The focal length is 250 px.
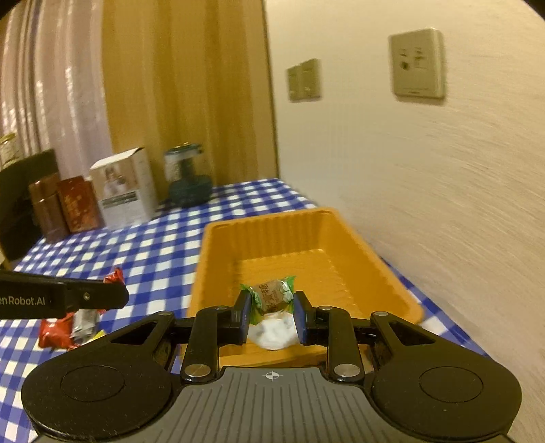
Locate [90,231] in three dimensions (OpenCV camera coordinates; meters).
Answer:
(-0.530, -0.012, 0.610)

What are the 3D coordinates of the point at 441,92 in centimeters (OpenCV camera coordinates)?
(18.5, -15.6, 19.8)

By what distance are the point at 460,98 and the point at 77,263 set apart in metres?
0.73

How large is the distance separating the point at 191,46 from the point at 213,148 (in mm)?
335

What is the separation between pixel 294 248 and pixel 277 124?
49.0 cm

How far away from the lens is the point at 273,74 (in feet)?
2.17

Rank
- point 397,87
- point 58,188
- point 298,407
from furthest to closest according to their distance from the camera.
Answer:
point 58,188 > point 397,87 > point 298,407

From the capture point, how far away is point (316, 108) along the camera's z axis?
1.609 feet

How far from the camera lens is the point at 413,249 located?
31.5 centimetres

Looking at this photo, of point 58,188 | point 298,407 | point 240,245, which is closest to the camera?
point 298,407

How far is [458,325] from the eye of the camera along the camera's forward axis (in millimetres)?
238

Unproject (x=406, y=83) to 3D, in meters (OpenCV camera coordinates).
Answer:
(0.166, -0.186, 0.240)

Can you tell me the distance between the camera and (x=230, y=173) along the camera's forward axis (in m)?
0.79

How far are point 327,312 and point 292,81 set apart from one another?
24.07 inches

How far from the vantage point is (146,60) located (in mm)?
544

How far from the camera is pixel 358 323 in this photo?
3.55 inches

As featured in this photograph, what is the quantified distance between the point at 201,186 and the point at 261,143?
249mm

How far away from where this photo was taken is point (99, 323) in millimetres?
303

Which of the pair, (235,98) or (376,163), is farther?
(235,98)

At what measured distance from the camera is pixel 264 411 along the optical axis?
0.141ft

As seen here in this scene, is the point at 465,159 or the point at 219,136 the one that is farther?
the point at 219,136

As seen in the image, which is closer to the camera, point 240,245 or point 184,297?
point 184,297

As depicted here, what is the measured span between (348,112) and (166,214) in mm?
515
